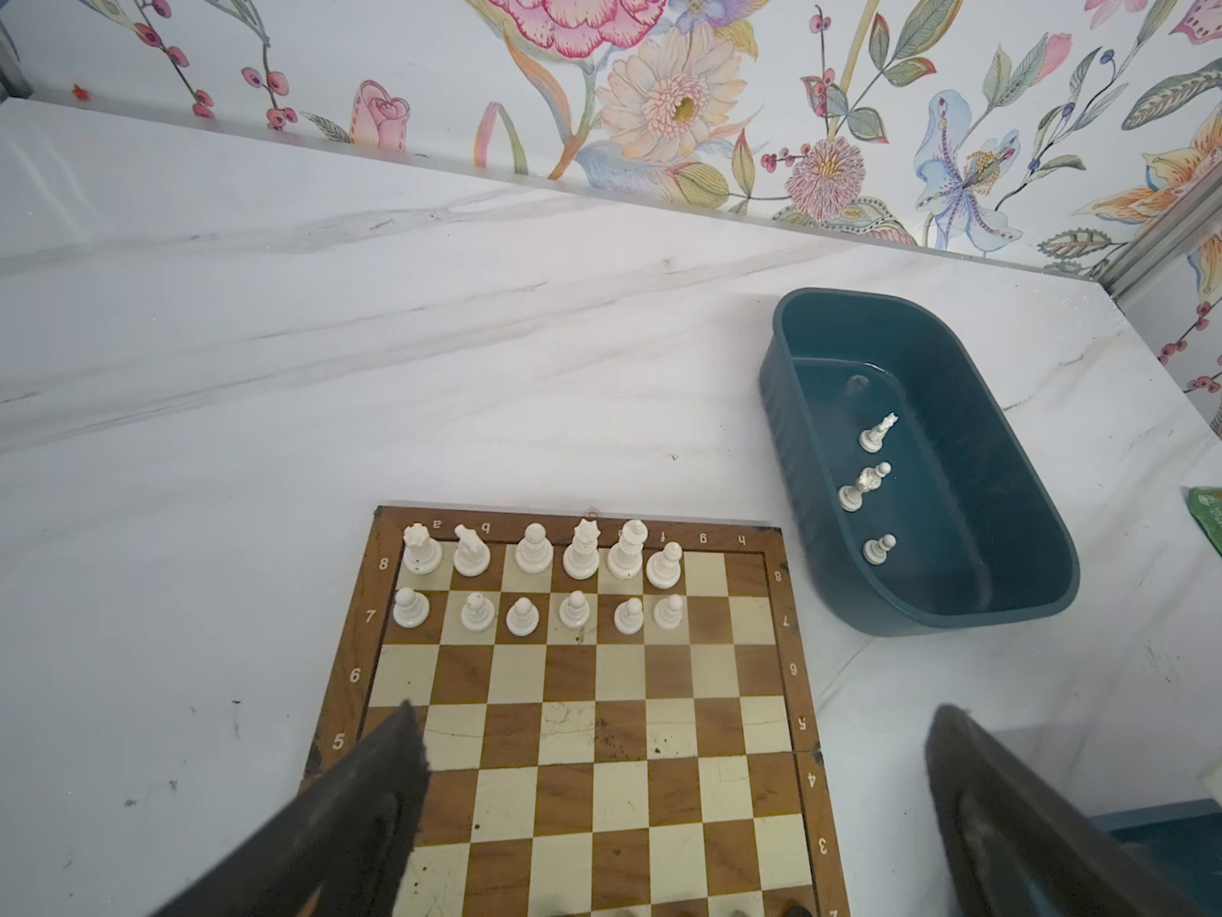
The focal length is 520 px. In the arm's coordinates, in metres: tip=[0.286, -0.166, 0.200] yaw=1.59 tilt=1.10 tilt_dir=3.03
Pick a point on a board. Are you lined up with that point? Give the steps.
Board: pixel (632, 781)
Where the gripper would land if lowered straight down: (577, 801)
Gap right in the picture ≈ 0.025 m
Gap up in the picture ≈ 0.008 m
Picture right, in the arm's axes = (cos(yaw), sin(yaw)) = (cos(1.59), sin(1.59)) = (-0.019, 1.000)
Picture up, in the arm's axes = (-sin(yaw), cos(yaw)) = (-1.000, -0.019)
Move = gap right × picture right + gap up × picture up = 0.025 × (-0.019, 1.000) + 0.008 × (-1.000, -0.019) = (-0.008, 0.025) m
Target = tip + move = (0.286, -0.166) + (-0.008, 0.025) = (0.278, -0.141) m
Distance to move = √((-0.008)² + 0.025²) = 0.026 m
Lined up (within 0.02 m)? 0.026 ≥ 0.02, so no
